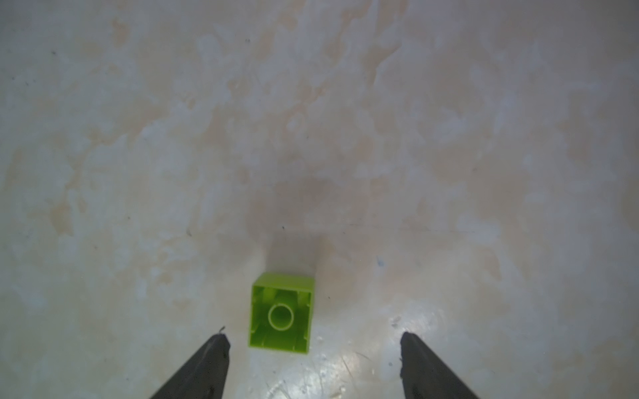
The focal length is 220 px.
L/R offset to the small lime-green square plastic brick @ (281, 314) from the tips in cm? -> About 1.9 centimetres to the left, I think.
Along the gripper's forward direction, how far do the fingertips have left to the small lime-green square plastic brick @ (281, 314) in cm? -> 2.3 centimetres in the pointing direction.
